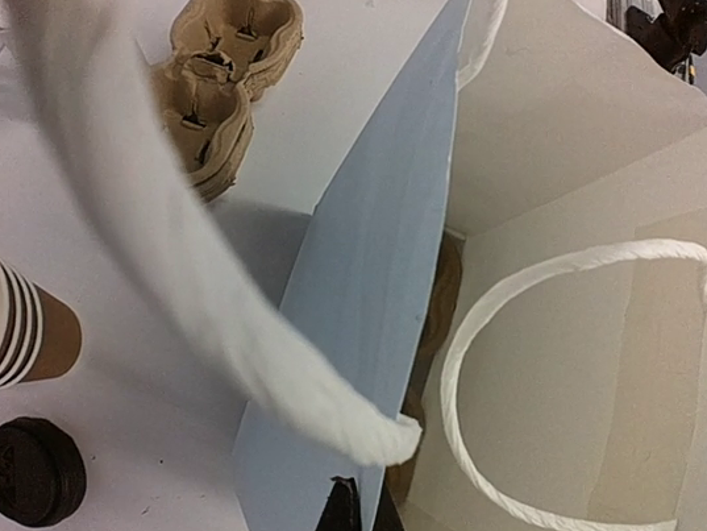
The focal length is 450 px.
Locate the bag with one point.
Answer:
[586, 353]

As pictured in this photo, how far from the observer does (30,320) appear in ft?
0.764

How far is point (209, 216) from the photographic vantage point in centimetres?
36.6

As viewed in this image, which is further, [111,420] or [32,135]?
[32,135]

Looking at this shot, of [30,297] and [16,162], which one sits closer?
[30,297]

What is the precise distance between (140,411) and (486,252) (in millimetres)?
299

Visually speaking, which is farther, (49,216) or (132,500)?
(49,216)

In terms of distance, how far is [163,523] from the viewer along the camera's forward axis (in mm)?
298

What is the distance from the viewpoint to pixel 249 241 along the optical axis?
36.4cm

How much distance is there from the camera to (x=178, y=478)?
0.309 metres

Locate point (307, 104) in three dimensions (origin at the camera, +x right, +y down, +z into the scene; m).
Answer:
(-0.044, -0.151, 0.403)

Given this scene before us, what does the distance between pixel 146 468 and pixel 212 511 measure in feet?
0.207

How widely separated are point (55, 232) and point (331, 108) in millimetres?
283

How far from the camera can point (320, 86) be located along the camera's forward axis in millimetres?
409

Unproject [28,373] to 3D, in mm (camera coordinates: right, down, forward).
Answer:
(-217, 71, 239)

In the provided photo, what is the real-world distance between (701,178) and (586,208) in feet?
0.242

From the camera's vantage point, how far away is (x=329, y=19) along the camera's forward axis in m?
0.434

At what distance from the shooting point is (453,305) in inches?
13.03
